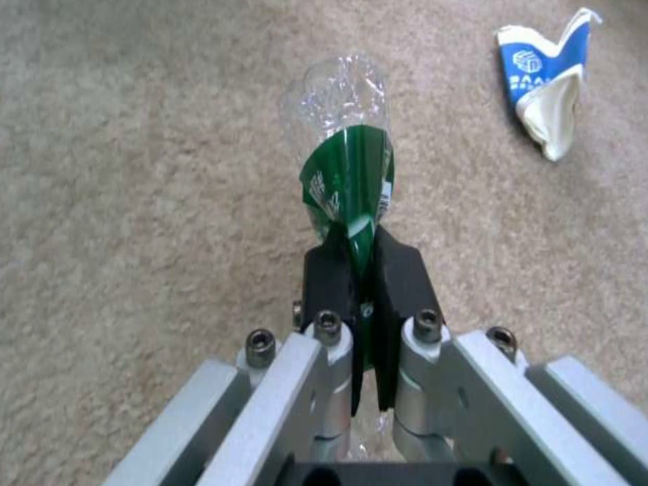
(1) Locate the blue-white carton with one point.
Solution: (546,82)
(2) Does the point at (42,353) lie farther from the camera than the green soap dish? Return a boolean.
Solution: I don't see the green soap dish anywhere in the frame.
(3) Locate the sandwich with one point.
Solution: I don't see a sandwich.
